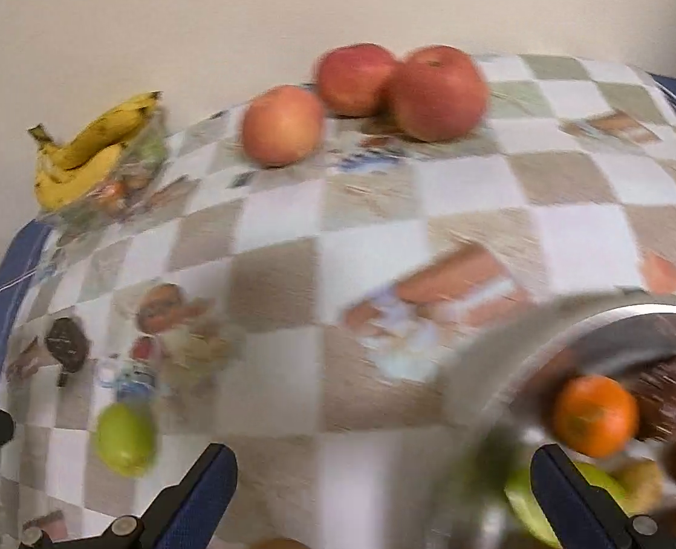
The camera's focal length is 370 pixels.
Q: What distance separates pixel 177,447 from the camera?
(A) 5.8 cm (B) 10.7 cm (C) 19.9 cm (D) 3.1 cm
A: (C) 19.9 cm
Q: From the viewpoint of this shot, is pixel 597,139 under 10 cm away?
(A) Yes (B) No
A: (B) No
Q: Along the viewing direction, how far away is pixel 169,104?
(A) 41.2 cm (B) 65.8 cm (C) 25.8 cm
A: (A) 41.2 cm
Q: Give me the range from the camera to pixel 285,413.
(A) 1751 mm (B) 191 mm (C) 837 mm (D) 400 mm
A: (B) 191 mm
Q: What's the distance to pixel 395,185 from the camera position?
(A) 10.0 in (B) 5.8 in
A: (A) 10.0 in
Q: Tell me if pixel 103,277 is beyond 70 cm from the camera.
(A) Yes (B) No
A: (B) No
